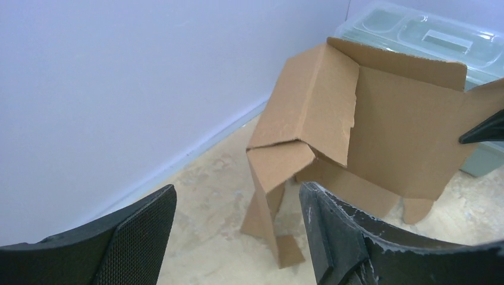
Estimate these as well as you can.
lateral gap from the jaws to the cardboard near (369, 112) - Right: 18.4 cm.
fingertip approach distance the cardboard - 21.6 cm.
